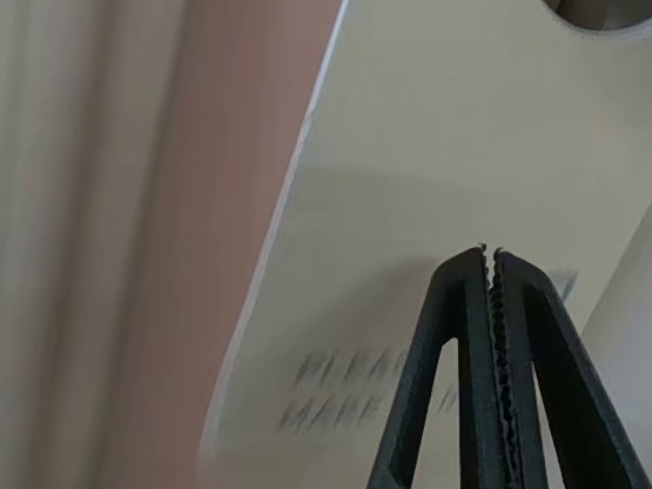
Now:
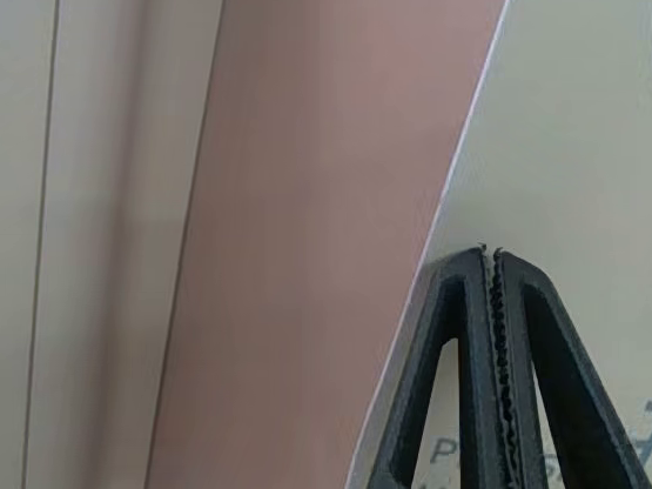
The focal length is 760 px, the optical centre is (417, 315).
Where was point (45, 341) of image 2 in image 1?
[21, 199]
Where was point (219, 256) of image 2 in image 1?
[191, 143]
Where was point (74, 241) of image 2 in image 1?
[53, 109]
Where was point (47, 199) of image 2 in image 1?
[28, 65]
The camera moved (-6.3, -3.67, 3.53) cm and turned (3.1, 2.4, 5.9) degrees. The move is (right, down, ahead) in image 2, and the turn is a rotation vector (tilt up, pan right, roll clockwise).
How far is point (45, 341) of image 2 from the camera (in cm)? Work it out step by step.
Same point in image 1: (21, 199)
Lens distortion: small
Corrected for the turn = (21, 199) rotated by (-3.1, -2.4, -5.9) degrees = (-26, 282)
Disparity in x = -26 - 45 = -71 px
Pixels from centre = -26 - 417 = -443 px
Depth = (focal length * move right - pixels from centre * move ahead) / disparity = (760 * (-6.3) - (-443) * 3.53) / (-71) = (-4788 - (-1563.79)) / (-71) = -3224.21 / (-71) = 45.4 cm
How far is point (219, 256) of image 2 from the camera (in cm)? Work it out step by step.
Same point in image 1: (191, 143)
Lens distortion: small
Corrected for the turn = (191, 143) rotated by (-3.1, -2.4, -5.9) degrees = (144, 209)
Disparity in x = 144 - 219 = -75 px
Pixels from centre = 144 - 417 = -273 px
Depth = (focal length * move right - pixels from centre * move ahead) / disparity = (760 * (-6.3) - (-273) * 3.53) / (-75) = (-4788 - (-963.69)) / (-75) = -3824.31 / (-75) = 51.0 cm
